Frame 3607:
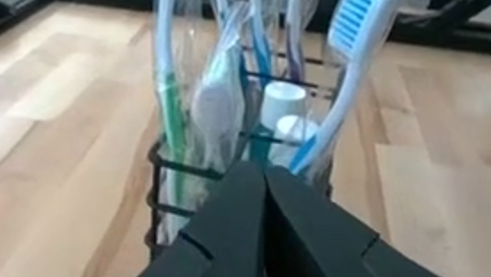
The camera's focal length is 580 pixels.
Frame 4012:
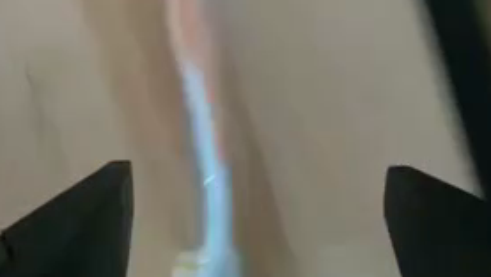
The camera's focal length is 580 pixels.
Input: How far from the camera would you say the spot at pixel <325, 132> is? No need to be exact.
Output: 0.23 meters
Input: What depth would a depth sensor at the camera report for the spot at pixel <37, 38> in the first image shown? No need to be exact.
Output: 0.60 meters
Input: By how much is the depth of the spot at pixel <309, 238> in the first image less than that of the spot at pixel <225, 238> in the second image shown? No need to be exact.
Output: 0.13 meters
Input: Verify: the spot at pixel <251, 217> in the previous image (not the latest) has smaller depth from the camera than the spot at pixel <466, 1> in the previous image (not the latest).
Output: yep
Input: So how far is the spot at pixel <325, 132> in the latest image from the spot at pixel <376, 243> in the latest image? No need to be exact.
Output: 0.05 meters
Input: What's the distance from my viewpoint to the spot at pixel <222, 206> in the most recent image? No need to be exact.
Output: 0.21 meters
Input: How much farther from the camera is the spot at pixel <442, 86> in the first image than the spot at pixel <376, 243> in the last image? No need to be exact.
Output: 0.37 meters
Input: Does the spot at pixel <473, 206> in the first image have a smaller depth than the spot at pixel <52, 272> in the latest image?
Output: nope
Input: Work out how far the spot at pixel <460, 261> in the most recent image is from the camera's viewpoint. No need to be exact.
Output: 0.08 meters
